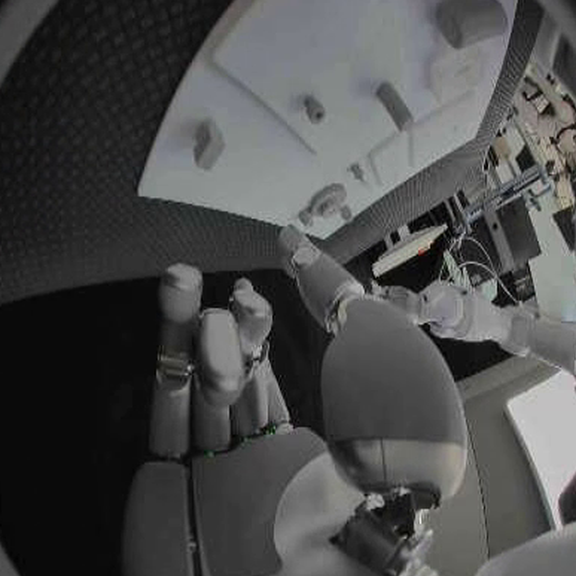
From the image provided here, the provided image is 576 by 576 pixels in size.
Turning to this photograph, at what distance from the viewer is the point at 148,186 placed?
14.3 cm

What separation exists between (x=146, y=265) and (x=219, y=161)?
15.9cm

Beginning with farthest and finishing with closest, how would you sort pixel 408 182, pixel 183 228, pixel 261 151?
pixel 408 182 > pixel 183 228 > pixel 261 151

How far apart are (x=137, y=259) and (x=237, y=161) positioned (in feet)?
0.524

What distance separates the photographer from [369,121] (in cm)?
17.4

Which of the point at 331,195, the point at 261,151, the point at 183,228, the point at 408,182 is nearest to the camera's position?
the point at 261,151

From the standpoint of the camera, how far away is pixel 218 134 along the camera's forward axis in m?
0.123

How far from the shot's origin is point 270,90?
113 mm

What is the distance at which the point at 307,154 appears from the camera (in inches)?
7.97

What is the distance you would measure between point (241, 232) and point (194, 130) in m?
0.168

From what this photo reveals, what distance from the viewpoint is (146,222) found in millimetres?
178

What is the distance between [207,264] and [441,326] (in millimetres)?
540

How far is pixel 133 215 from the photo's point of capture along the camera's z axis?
160 mm

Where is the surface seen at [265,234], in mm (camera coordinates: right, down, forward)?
(-37, -71, 329)

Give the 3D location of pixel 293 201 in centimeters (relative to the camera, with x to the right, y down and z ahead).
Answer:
(0.8, -9.9, 27.8)

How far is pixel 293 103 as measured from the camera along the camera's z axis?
130 mm

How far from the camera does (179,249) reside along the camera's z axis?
0.805 feet

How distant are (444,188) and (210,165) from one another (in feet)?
2.150

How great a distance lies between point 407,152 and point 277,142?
21.1 centimetres

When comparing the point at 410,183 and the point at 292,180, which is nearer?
the point at 292,180

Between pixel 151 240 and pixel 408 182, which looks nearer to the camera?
pixel 151 240

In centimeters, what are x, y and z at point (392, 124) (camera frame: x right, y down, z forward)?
(11.9, -15.7, 19.0)

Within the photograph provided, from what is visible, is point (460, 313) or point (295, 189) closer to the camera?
point (295, 189)
